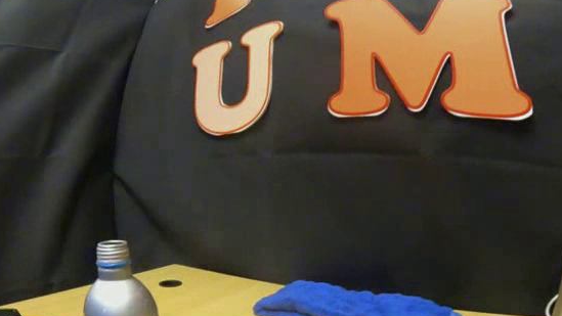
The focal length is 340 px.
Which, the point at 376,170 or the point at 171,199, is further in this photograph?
the point at 171,199

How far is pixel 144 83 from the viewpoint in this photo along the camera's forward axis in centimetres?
102.4

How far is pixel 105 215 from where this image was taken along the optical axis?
0.953m

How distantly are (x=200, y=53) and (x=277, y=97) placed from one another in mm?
346

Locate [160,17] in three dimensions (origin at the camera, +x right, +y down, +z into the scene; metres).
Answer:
(-0.448, -0.634, 1.075)

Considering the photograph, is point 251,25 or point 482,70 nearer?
point 482,70

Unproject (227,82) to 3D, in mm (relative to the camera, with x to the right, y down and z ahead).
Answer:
(-131, -219, 792)

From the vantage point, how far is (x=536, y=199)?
1.274ft

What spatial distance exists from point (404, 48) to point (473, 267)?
17.87 inches

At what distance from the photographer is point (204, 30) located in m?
0.893

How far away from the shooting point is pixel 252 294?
24.07 inches

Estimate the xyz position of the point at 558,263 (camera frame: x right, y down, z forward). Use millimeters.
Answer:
(444, 152, 358)

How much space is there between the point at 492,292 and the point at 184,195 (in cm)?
75.8

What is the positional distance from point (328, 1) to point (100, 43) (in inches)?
32.81

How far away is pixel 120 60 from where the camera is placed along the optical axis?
3.534 ft

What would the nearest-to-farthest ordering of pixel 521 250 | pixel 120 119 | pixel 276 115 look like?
pixel 521 250
pixel 276 115
pixel 120 119

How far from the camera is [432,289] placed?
48.7cm

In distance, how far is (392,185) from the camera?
1.781ft

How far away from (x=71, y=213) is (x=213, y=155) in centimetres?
50.9

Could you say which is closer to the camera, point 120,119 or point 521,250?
point 521,250

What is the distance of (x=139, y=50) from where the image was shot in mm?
1096

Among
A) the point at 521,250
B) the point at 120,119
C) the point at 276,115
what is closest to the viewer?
the point at 521,250

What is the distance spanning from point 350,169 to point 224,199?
322 mm
